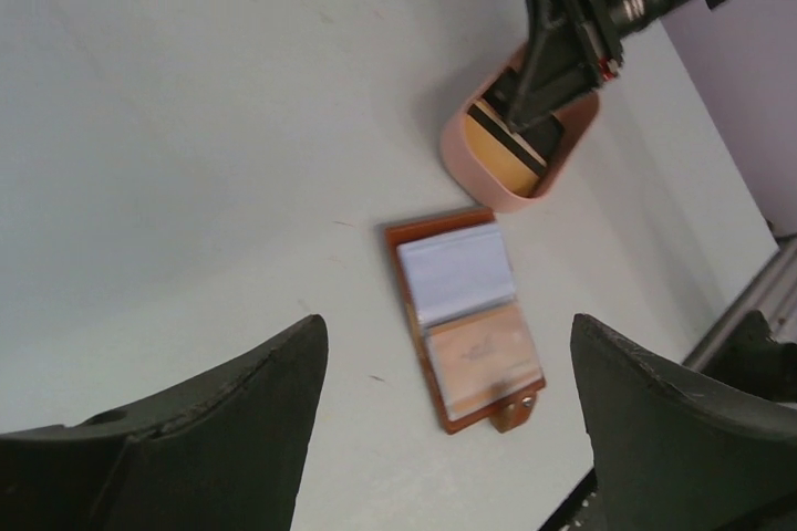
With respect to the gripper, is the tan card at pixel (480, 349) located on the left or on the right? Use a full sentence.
Horizontally, the tan card at pixel (480, 349) is offset from the gripper to the right.
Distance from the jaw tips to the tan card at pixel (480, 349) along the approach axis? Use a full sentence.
For the fingertips to be even with the tan card at pixel (480, 349), the arm must advance 10.5 cm.
